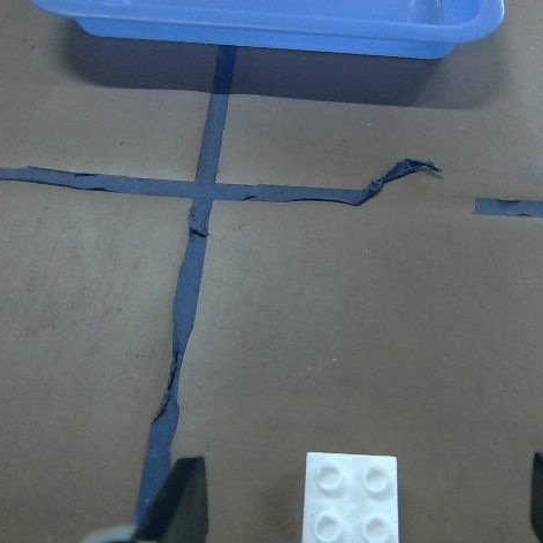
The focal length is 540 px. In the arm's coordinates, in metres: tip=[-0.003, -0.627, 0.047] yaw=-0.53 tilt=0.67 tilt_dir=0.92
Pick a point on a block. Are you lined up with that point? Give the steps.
Block: pixel (351, 489)
Going straight down, the gripper lands at: (355, 484)
Gap right in the picture ≈ -0.002 m
Gap up in the picture ≈ -0.001 m
Picture right, in the arm's axes = (cos(yaw), sin(yaw)) = (cos(-0.53), sin(-0.53)) = (0.863, -0.506)
Picture up, in the arm's axes = (-sin(yaw), cos(yaw)) = (0.506, 0.863)
Move = gap right × picture right + gap up × picture up = -0.002 × (0.863, -0.506) + (-0.001) × (0.506, 0.863) = (-0.002, 0.000) m
Goal = tip + move = (-0.003, -0.627) + (-0.002, 0.000) = (-0.005, -0.627) m
Length of the move = √((-0.002)² + 0.000²) = 0.002 m
Lined up (within 0.02 m)? 0.002 < 0.02, so yes
